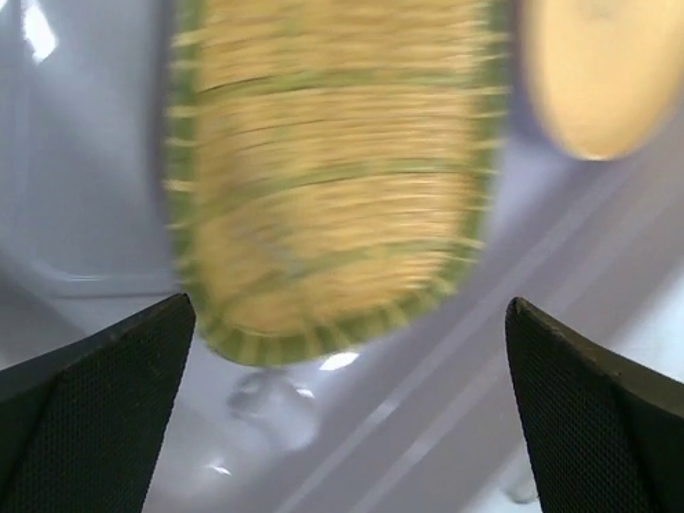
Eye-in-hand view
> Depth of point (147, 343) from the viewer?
about 121 millimetres
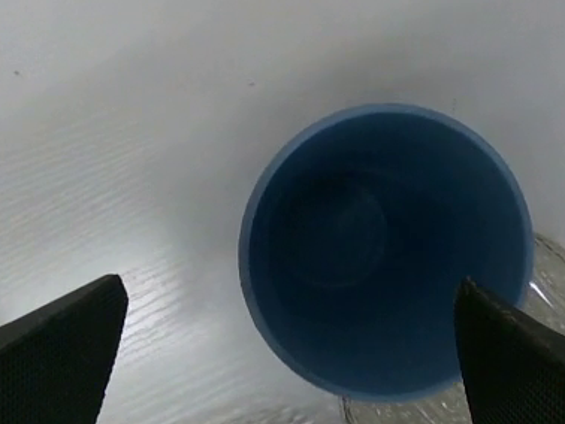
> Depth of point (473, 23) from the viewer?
about 298 millimetres
